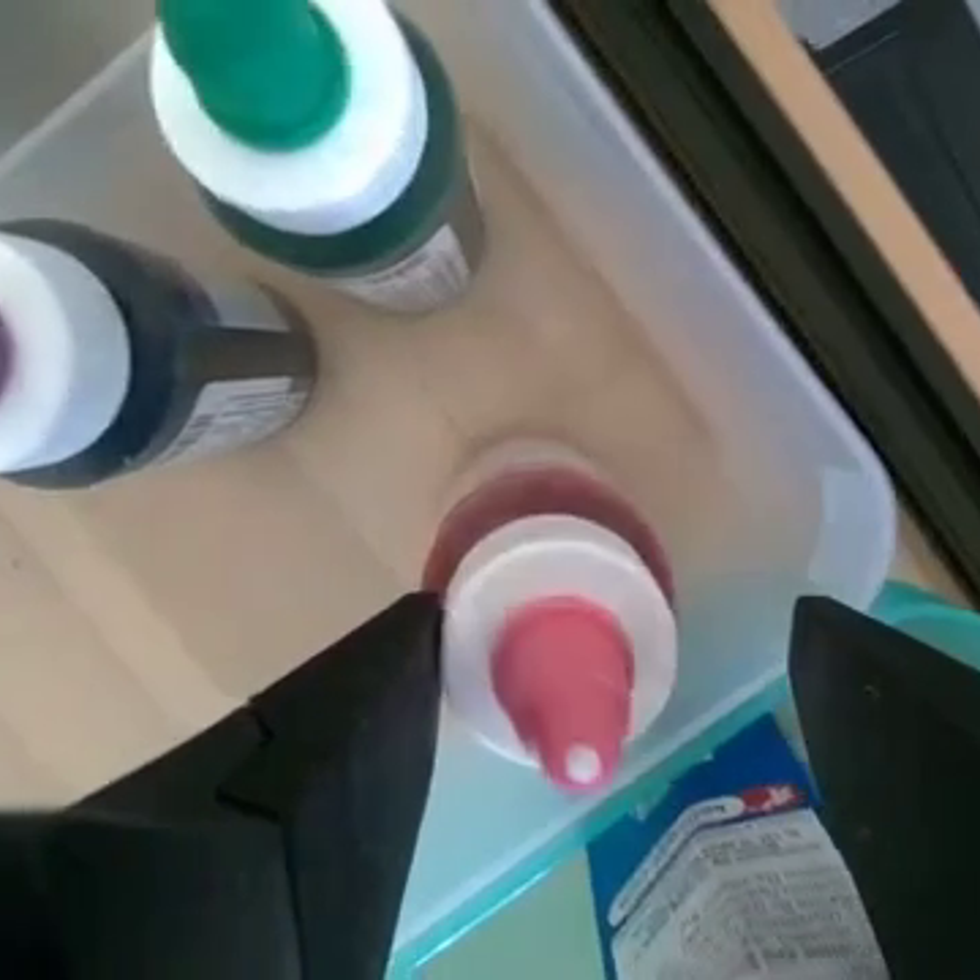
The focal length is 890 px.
Of the red-capped bottle located at (553,632) and the green-capped bottle located at (308,110), the object located closer to the end-effector's fingertips is the red-capped bottle.
On the horizontal axis of the image, the gripper is positioned relative to the purple-capped bottle located at (1,355) on the right.
Sliding the red-capped bottle located at (553,632) over to the purple-capped bottle located at (1,355) would move it in the image in this vertical direction: up.
